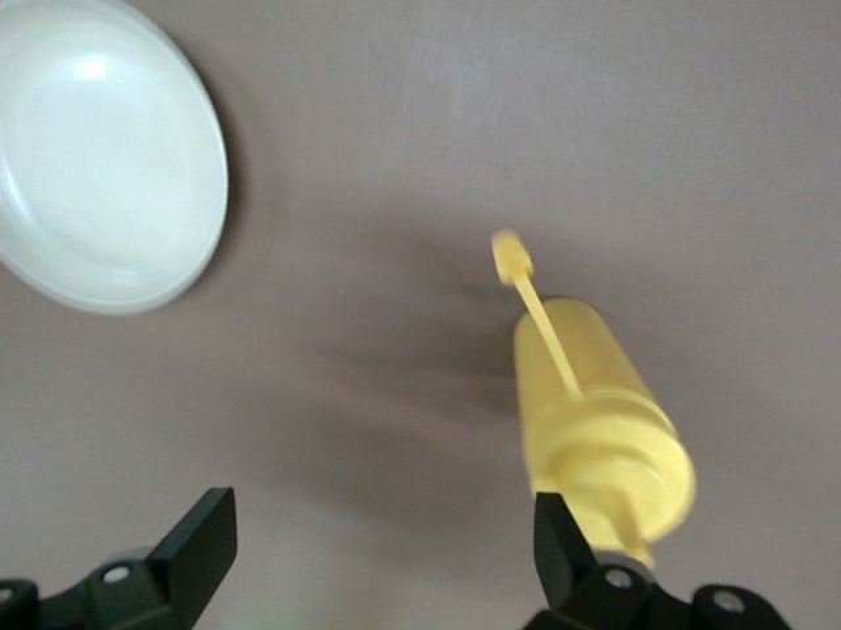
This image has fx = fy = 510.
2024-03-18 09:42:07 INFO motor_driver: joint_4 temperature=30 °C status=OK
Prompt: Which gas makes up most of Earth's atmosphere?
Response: Nitrogen

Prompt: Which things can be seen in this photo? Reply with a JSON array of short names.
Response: ["white plate", "yellow squeeze bottle", "black gripper fingers"]

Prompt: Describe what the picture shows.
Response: A yellow squeeze bottle lies on a plain greyish surface near a white plate, with two black gripper fingers at the bottom of the view.

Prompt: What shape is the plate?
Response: The plate is round.

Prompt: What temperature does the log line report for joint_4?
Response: The log line reports 30 °C for joint_4.

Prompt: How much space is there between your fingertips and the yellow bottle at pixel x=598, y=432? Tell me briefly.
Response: The yellow bottle at pixel x=598, y=432 lies roughly 7.9 cm from the fingertips.

